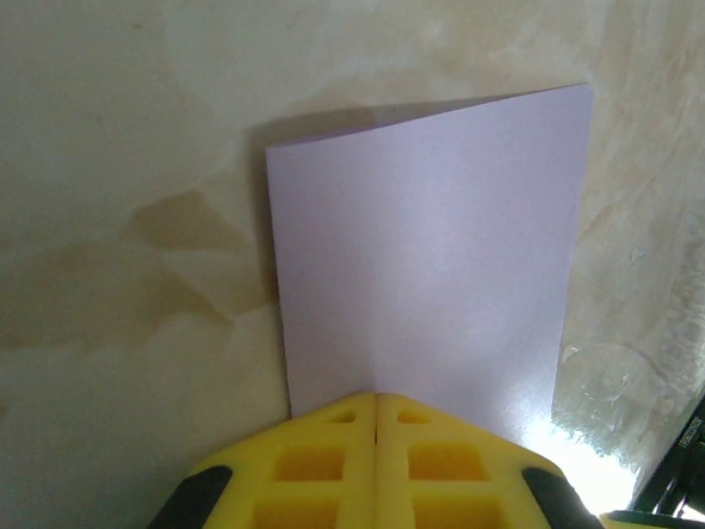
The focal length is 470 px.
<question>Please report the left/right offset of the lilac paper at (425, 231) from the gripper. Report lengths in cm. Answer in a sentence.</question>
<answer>Relative to the jaws, the side-to-side position of the lilac paper is 0.9 centimeters to the right.</answer>
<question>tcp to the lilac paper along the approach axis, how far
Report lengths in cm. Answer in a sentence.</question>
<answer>The gripper's remaining advance to be level with the lilac paper is 1.3 centimeters.</answer>
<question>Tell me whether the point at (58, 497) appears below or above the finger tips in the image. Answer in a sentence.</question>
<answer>The point at (58, 497) appears below the finger tips in the image.</answer>
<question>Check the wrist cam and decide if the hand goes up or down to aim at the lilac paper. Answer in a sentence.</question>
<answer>To aim directly at the lilac paper, the end effector must shift, in its own camera frame, up.</answer>
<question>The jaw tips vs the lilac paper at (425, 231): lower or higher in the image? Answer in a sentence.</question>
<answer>The jaw tips are lower in the image.</answer>
